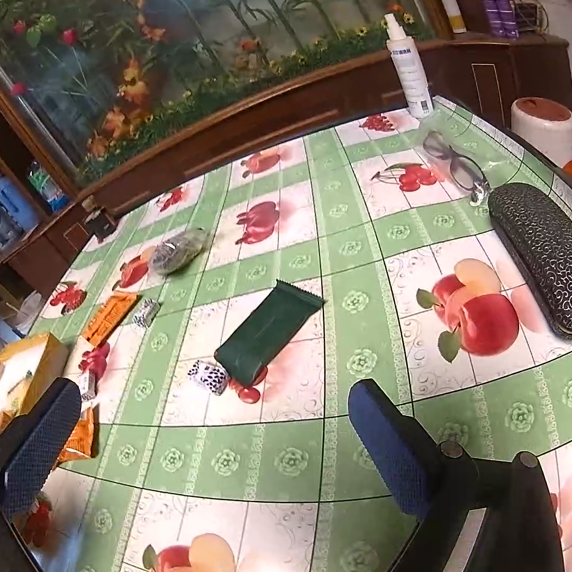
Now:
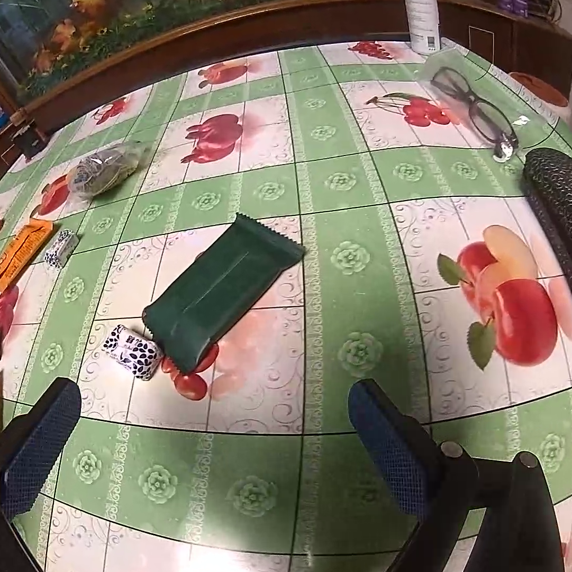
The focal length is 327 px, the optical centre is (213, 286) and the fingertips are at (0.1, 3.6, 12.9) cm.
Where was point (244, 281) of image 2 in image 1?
[284, 325]
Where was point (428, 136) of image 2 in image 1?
[417, 199]
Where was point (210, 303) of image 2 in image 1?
[261, 341]
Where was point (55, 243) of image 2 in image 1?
[141, 308]
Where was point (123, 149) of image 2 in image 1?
[190, 236]
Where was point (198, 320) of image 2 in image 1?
[253, 353]
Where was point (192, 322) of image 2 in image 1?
[250, 354]
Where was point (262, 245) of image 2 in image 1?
[295, 300]
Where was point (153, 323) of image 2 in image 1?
[222, 358]
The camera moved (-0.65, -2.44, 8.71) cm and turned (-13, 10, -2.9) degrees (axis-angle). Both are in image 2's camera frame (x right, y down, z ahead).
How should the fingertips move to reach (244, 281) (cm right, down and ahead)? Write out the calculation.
Match in image 1: (284, 325)
Lens distortion: small
Without the rotation = (284, 325) rotated by (13, -10, 2.9) degrees = (225, 252)
Disparity in y = 252 - 281 = -29 px
Pixels from centre = 252 - 286 = -34 px
Depth = (focal length * move down - pixels from centre * move ahead) / disparity = (327 * (-2.44) - (-34) * 8.71) / (-29) = (-797.88 - (-296.14)) / (-29) = -501.74 / (-29) = 17.3 cm
Right of the camera = (x - centre x) * depth / focal length = (244 - 213) * 17.3 / 327 = 1.6 cm
Down from the camera = (y - centre y) * depth / focal length = (281 - 286) * 17.3 / 327 = -0.3 cm
From the fingertips = (right, down, depth) - fingertips = (1.6, -0.3, 17.3) - (0.1, 3.6, 12.9) = (1.5, -3.9, 4.4) cm
Between the fingers? no
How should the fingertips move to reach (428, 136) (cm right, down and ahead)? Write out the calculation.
Match in image 1: (417, 199)
Lens distortion: too large to triangulate
Depth: about 20.1 cm
Right of the camera: about 17.5 cm
Down from the camera: about -12.2 cm
From the fingertips = (right, down, depth) - fingertips = (17.5, -12.2, 20.1) - (0.1, 3.6, 12.9) = (17.4, -15.8, 7.2) cm
Between the fingers? no
